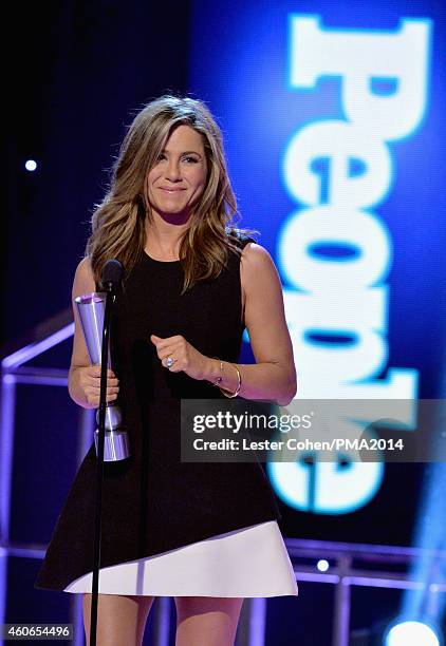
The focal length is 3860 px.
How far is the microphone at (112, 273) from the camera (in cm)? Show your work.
Opposite edges: (114, 259), (109, 290)
Physical size parallel to the image plane ~ 5.8 cm
Size in pixels = sqrt((114 - 109)**2 + (290 - 259)**2) = 31 px
Depth = focal length * physical size / size in pixels = 3860 * 5.8 / 31 = 722.2 cm
